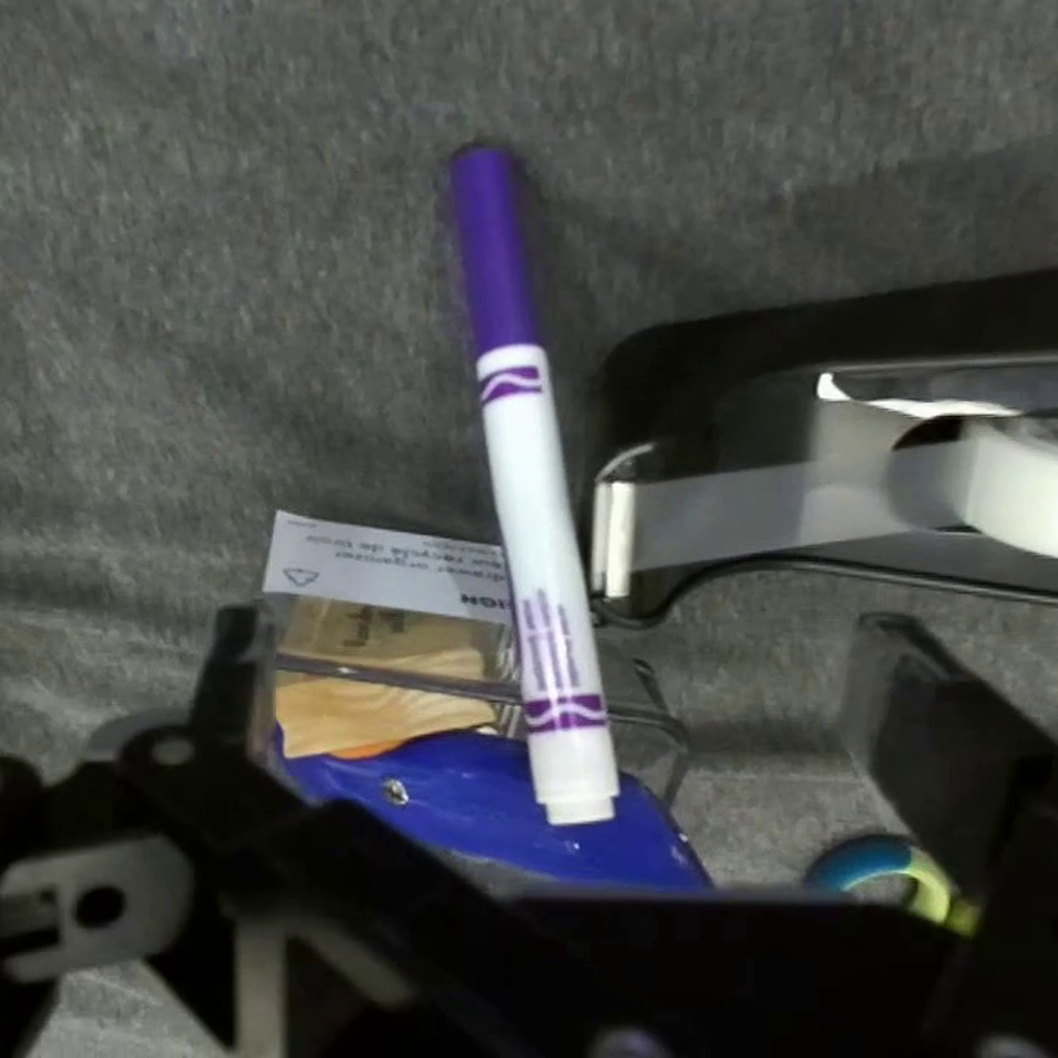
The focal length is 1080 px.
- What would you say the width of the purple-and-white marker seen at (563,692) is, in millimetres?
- 15 millimetres, roughly.
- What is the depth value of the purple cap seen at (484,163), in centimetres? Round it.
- It's 24 centimetres away.
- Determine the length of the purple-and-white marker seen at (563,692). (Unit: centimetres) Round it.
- It's 15 centimetres long.
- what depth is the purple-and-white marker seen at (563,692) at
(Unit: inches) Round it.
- Approximately 9 inches.
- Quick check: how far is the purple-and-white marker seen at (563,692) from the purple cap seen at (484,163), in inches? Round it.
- Just about 5 inches.
